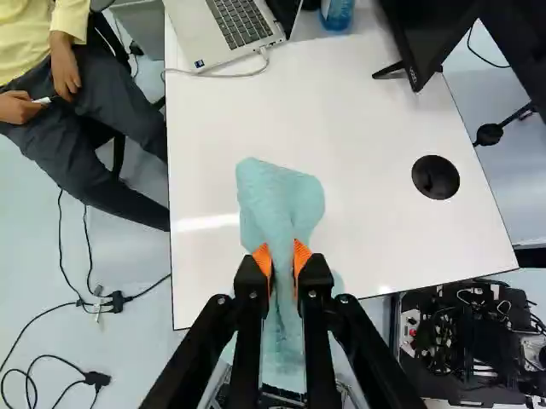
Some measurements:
Tell me the distance between the tabletop at pixel x=366, y=111 and pixel x=154, y=89. Give it in inches. Just the number.

61.6

How far into the scene is the blue bottle at pixel x=338, y=11, counting from the camera, in inches? Just the number.

16.9

Out of the laptop at pixel x=229, y=24 and the round black inset at pixel x=437, y=177, which is closer in?

round black inset

Figure out whether pixel x=334, y=252 or the tabletop at pixel x=366, y=111 is nearer the camera.

pixel x=334, y=252

Depth-wise, which is further back, the black monitor at pixel x=426, y=29 or pixel x=154, y=89?

pixel x=154, y=89

Is pixel x=378, y=335 nearer than 9 inches to the camera or not? (Y/N)

Y

From where this photo was taken, how far away is pixel x=95, y=336, in inches? Just the number.

41.0

Less than 29 inches between the lens and pixel x=68, y=210? (Y/N)

N

